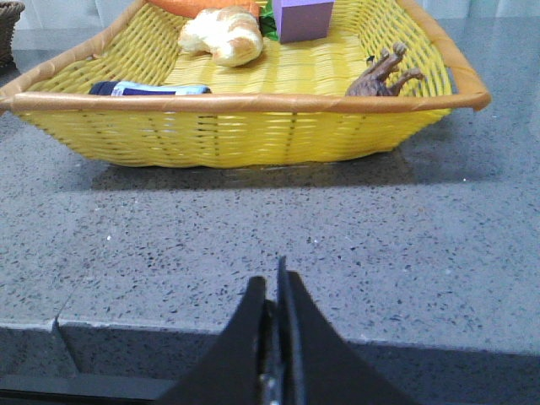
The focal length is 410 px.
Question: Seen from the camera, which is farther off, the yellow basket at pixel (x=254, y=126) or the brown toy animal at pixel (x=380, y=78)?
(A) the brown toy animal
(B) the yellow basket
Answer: A

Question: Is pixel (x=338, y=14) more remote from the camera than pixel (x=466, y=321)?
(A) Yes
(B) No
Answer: A

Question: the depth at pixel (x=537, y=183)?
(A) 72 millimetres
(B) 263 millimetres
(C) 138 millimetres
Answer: B

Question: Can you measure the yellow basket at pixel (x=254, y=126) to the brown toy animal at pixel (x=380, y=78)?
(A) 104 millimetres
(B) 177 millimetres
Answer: A

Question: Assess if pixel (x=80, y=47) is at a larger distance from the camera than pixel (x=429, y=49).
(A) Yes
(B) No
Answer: A

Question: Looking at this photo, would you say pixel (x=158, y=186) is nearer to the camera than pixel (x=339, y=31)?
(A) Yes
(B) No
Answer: A

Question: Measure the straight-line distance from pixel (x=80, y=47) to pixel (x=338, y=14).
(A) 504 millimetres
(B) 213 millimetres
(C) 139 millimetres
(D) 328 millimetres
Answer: D

